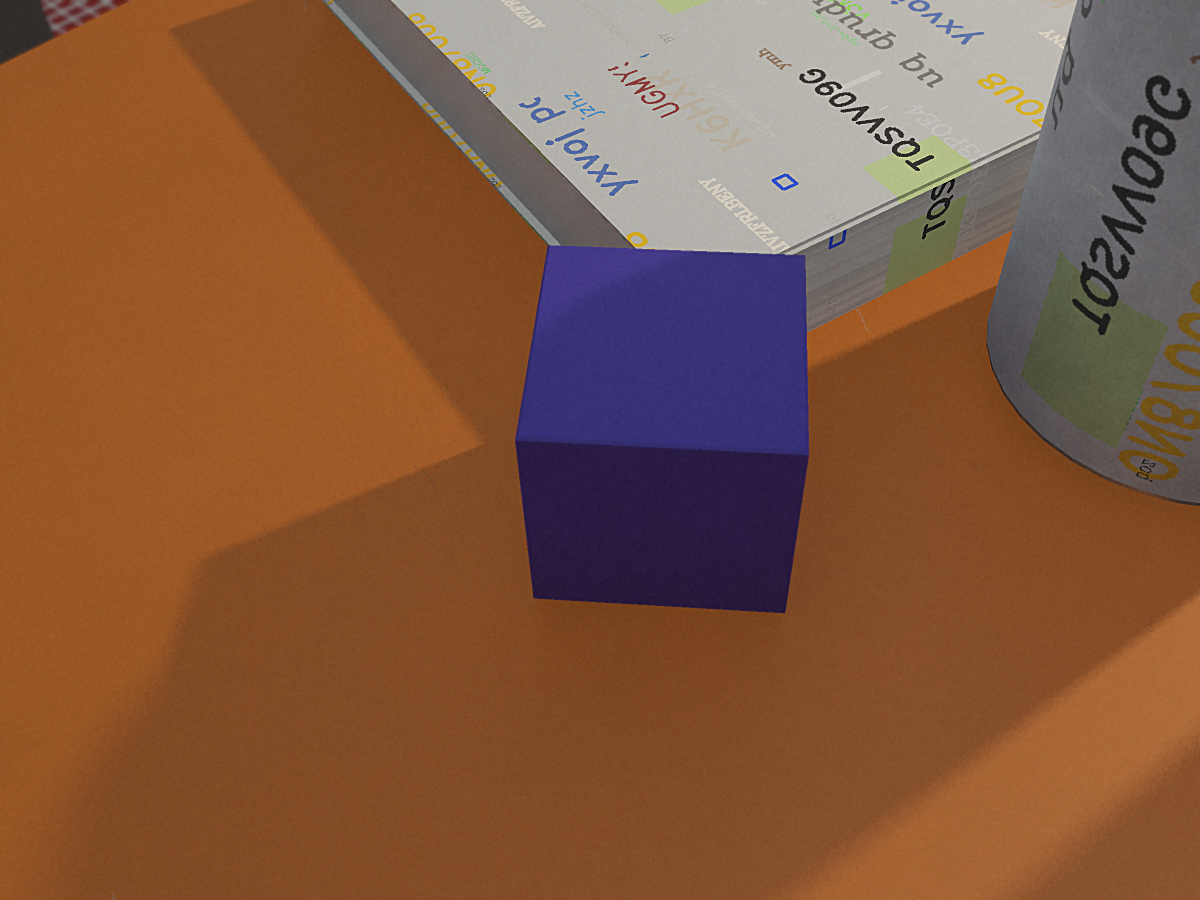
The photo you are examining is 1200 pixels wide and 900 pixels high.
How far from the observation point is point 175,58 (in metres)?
0.339

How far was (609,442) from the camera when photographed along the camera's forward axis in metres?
0.195

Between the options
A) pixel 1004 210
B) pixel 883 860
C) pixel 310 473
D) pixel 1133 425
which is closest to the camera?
pixel 883 860

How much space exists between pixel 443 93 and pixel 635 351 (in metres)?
0.131

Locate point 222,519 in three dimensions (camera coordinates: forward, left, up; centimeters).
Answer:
(24.3, 7.0, -1.3)

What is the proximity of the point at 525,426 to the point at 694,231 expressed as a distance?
0.073 metres

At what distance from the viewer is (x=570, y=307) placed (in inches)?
8.42

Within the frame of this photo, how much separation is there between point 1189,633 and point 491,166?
17.8cm

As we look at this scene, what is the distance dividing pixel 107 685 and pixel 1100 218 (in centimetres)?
18.0

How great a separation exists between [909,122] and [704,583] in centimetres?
11.4

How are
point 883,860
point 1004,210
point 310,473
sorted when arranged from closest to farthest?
1. point 883,860
2. point 310,473
3. point 1004,210

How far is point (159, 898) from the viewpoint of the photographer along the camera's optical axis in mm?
197

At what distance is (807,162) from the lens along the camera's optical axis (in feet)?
0.869

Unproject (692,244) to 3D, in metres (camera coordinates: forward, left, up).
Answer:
(0.250, -0.018, 0.039)

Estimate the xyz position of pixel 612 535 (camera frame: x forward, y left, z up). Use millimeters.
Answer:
(213, -2, -14)

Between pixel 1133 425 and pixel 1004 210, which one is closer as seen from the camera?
pixel 1133 425

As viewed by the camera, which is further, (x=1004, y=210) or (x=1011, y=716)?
(x=1004, y=210)

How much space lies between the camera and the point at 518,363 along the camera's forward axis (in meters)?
0.267

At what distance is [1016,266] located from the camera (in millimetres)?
239

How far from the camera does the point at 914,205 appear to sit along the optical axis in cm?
26.1

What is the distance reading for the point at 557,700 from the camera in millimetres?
217

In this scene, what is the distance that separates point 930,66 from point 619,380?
12.9cm
